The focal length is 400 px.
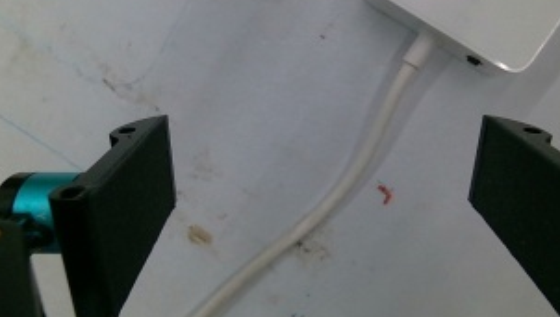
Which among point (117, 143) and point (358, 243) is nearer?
point (117, 143)

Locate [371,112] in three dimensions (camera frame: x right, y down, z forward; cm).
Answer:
(5.0, -2.5, 21.8)

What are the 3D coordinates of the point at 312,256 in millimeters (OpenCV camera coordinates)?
(19, 57, 237)

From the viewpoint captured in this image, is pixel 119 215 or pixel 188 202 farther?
pixel 188 202

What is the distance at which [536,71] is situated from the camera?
0.659 ft

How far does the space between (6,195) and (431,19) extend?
0.172 m

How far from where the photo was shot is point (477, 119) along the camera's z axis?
0.210 metres

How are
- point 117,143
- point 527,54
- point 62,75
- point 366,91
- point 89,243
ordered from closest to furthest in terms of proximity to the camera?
1. point 89,243
2. point 117,143
3. point 527,54
4. point 366,91
5. point 62,75

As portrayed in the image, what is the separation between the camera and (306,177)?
0.229 m

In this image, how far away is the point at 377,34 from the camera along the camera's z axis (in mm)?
210

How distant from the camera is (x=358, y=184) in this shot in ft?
0.739

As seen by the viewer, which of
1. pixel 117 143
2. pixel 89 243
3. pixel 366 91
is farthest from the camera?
pixel 366 91

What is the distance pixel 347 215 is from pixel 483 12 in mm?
124

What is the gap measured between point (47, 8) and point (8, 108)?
0.068 metres

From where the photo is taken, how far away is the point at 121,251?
0.081m

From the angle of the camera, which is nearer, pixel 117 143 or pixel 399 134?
pixel 117 143

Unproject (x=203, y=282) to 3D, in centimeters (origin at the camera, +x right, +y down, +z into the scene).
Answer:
(-4.7, 7.5, 25.1)

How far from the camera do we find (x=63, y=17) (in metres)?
0.236

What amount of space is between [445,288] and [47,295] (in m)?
0.250

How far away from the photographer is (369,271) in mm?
233

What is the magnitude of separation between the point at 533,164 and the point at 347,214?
147 mm

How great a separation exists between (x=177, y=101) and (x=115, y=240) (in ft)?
0.542

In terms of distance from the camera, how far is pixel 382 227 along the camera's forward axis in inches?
8.95
